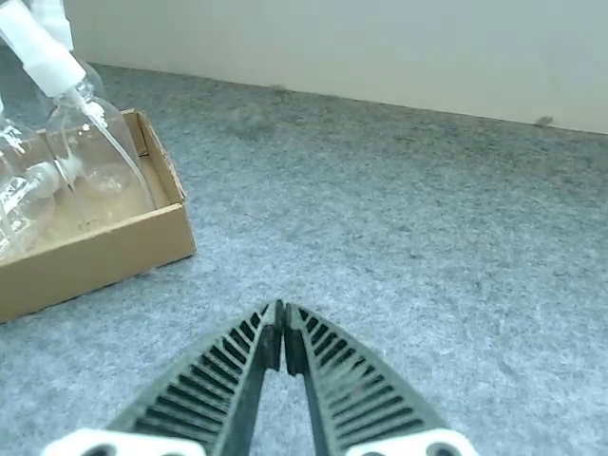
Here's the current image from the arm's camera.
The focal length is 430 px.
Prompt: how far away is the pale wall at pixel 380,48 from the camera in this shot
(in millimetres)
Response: 406mm

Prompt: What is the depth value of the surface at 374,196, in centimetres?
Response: 32.1cm

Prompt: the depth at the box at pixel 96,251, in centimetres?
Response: 24.0cm

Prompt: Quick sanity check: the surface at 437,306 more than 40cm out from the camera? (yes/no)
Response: no

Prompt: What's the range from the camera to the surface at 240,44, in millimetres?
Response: 458mm

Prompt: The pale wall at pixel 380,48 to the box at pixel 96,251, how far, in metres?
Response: 0.308m

